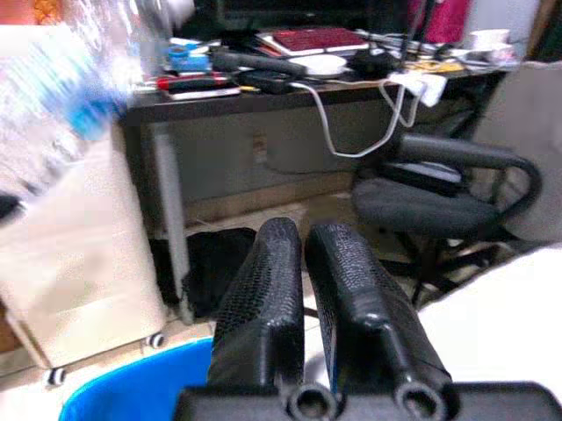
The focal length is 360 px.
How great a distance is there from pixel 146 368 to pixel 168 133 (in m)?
0.413

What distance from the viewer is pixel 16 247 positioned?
0.666 m

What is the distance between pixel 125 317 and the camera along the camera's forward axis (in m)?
0.858

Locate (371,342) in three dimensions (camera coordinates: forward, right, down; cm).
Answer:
(6.7, 1.7, 2.5)

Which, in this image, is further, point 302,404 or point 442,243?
point 442,243

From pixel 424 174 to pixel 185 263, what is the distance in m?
0.628

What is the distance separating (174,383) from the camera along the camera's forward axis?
573 mm

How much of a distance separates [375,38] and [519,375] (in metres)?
0.911

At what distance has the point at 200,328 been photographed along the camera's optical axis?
3.188ft

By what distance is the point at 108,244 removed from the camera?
743 mm

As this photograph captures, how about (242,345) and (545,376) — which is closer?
(242,345)

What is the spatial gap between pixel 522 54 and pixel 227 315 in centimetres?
113.0

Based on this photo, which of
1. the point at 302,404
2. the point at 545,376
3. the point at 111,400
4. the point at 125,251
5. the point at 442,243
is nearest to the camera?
the point at 302,404

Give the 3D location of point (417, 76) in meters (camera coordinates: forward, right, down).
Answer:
(0.804, 0.309, -0.297)

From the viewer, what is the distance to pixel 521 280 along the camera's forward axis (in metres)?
0.518

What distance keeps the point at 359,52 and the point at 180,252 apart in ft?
2.142

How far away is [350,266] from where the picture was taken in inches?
2.73

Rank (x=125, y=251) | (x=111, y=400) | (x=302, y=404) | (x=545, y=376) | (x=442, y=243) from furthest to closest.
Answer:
(x=442, y=243) → (x=125, y=251) → (x=111, y=400) → (x=545, y=376) → (x=302, y=404)

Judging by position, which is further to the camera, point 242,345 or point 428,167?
point 428,167

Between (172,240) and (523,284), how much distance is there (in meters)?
0.685

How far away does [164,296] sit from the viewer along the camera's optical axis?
3.178ft

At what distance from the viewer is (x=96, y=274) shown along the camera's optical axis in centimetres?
76.6

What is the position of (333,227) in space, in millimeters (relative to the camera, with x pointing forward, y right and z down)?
(83, 12, 5)
